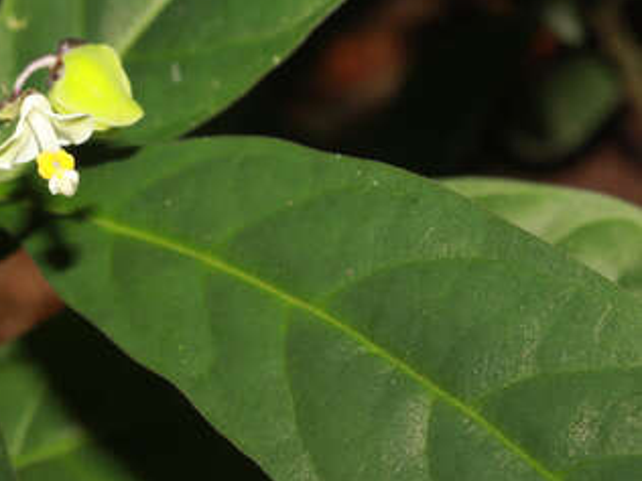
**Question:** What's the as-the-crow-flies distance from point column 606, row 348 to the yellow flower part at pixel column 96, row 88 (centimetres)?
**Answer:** 8.7

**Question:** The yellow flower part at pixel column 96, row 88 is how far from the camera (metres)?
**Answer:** 0.277

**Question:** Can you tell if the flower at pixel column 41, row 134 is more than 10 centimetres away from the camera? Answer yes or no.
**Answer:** Yes.

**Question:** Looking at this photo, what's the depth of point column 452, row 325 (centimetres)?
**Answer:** 26.0

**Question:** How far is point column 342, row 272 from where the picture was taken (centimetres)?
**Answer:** 26.8

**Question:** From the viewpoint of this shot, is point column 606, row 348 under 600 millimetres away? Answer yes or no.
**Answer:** Yes.

